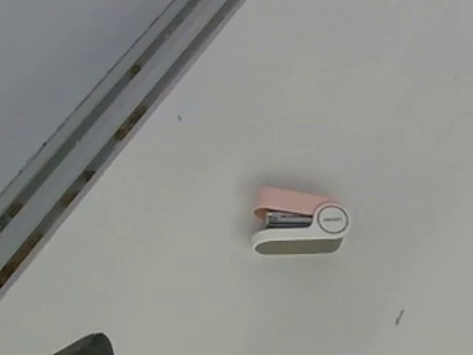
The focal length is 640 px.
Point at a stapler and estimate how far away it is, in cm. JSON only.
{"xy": [303, 219], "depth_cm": 42.8}
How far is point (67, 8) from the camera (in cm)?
40.8
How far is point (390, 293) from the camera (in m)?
0.441
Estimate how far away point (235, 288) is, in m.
0.425
